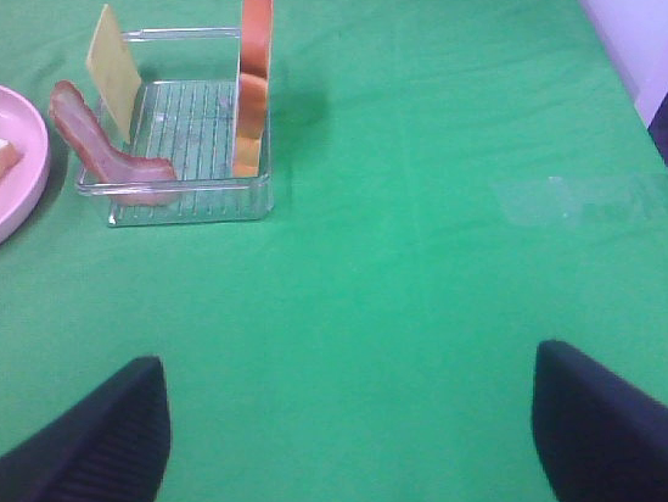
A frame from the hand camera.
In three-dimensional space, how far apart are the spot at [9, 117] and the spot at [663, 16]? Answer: 0.597 metres
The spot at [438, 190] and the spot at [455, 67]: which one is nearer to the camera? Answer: the spot at [438, 190]
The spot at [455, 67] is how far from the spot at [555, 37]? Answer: 0.119 metres
